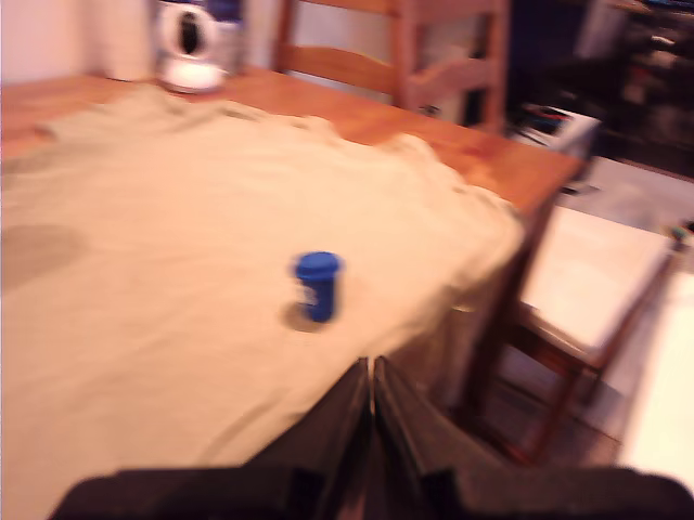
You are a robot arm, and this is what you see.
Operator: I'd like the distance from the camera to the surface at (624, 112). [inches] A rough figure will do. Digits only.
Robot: 99
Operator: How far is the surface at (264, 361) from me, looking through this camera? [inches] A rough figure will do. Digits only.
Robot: 12
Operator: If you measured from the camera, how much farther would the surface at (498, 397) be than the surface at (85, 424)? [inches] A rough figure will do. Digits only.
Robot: 38
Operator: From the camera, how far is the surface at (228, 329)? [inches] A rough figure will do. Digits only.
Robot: 13
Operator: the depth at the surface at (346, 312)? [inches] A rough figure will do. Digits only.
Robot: 14
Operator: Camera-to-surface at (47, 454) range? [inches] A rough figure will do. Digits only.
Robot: 9
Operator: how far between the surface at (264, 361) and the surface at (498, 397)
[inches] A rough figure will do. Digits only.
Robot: 41
